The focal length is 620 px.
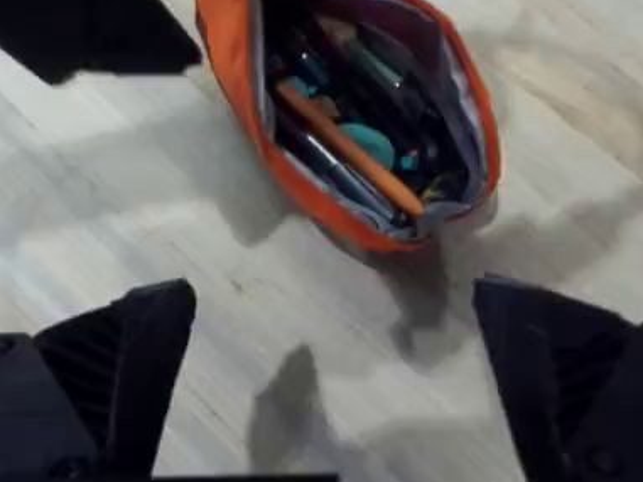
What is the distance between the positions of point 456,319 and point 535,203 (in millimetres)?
85

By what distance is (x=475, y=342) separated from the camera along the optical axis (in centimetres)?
35.5

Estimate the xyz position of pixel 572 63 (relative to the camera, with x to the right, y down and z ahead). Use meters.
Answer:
(0.157, -0.111, 0.385)

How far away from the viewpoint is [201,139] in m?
0.401

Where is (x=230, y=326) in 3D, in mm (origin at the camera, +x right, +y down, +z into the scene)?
(-55, 51, 372)

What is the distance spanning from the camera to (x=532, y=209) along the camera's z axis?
1.207 ft

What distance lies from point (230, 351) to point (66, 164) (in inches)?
6.54

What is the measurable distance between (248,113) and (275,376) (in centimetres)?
15.2

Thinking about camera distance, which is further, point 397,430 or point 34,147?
point 34,147

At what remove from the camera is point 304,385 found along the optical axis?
0.360 meters

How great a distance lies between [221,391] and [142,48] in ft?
0.714

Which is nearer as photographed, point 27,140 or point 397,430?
point 397,430

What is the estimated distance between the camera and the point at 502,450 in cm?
34.1

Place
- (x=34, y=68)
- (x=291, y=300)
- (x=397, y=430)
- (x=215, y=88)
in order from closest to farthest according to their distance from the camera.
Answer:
(x=34, y=68)
(x=397, y=430)
(x=291, y=300)
(x=215, y=88)

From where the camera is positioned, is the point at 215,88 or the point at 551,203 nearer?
the point at 551,203

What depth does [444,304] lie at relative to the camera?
0.361 m

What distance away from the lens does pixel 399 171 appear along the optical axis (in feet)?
1.144

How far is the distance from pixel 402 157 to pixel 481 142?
6.0cm

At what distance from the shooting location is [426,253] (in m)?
0.369

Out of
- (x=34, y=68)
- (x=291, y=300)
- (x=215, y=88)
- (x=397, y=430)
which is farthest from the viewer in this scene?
(x=215, y=88)

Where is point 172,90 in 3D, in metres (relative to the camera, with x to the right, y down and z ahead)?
(-0.098, -0.100, 0.410)

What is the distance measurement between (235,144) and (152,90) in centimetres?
7.0

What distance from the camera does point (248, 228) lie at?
0.384m
